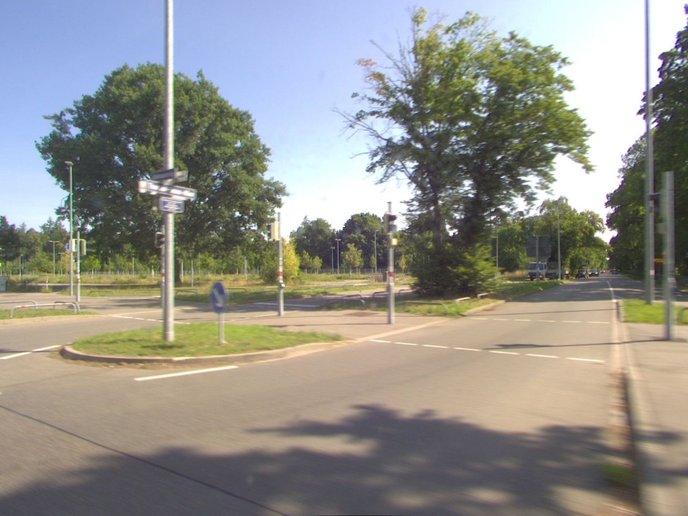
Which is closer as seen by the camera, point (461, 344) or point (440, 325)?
point (461, 344)

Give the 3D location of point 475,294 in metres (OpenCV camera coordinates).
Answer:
(6.51, 1.72, 20.53)

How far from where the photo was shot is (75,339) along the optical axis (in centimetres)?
896

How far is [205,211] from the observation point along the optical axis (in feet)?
121

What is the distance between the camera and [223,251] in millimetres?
39307

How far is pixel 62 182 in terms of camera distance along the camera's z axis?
144 ft

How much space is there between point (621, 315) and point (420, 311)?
6.42 m

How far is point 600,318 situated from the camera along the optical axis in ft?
42.3

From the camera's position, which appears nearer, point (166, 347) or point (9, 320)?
point (166, 347)

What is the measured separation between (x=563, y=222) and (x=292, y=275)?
54.2 meters

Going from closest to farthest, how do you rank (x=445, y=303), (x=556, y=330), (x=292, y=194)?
(x=556, y=330) < (x=445, y=303) < (x=292, y=194)

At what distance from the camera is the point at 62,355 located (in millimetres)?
7632

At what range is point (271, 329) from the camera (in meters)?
10.4

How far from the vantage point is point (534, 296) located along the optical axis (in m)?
24.8

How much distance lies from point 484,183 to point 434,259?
15.8 feet

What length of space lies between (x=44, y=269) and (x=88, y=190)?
4956cm

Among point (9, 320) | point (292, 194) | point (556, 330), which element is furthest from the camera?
point (292, 194)

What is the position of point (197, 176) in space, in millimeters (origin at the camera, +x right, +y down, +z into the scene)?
(-12928, -6906, 37972)

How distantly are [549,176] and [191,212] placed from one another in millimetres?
31979

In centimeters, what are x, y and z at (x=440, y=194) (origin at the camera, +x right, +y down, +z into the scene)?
(529, -336, 2298)

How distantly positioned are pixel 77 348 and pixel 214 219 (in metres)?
31.8

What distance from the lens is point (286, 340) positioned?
28.4ft

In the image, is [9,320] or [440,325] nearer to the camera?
[440,325]
